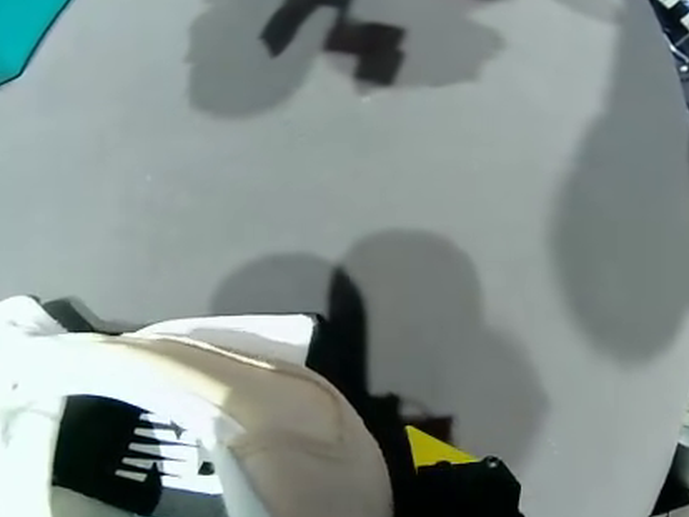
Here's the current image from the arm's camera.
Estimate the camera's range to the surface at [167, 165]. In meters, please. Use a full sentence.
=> The camera sees the surface at [167, 165] at a depth of 0.171 m.
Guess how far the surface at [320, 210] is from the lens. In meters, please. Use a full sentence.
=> The camera's distance to the surface at [320, 210] comes out to 0.165 m.
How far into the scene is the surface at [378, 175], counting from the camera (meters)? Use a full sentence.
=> The photo places the surface at [378, 175] at a depth of 0.166 m.
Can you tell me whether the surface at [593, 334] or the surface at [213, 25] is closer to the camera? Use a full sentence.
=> From the camera's viewpoint, the closer of the surface at [593, 334] and the surface at [213, 25] is the surface at [593, 334].
